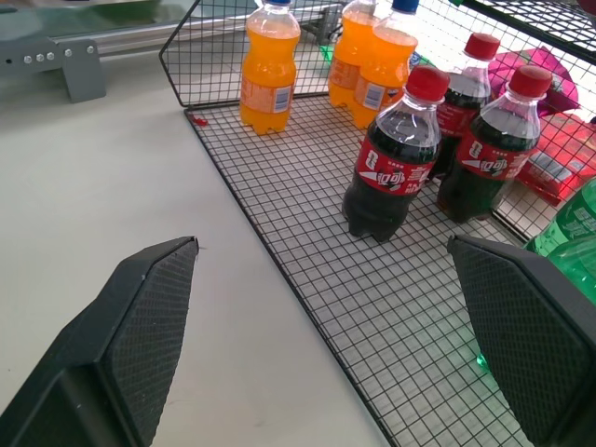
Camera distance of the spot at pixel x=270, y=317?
approx. 27.6 centimeters
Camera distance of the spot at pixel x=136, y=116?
approx. 42.8 centimeters
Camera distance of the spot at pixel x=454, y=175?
approx. 36.3 centimeters
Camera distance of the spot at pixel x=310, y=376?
approx. 24.9 centimeters
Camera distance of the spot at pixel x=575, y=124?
approx. 45.8 centimeters
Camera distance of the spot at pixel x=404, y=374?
approx. 26.1 centimeters
